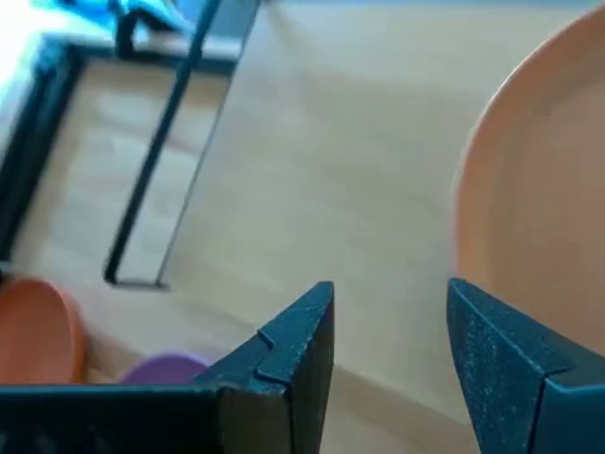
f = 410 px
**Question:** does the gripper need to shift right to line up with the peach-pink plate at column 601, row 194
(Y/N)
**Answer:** Y

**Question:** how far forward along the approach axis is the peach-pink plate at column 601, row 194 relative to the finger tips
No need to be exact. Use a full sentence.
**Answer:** Projected onto the approach axis, the distance from the fingertips to the peach-pink plate at column 601, row 194 comes to 7 centimetres.

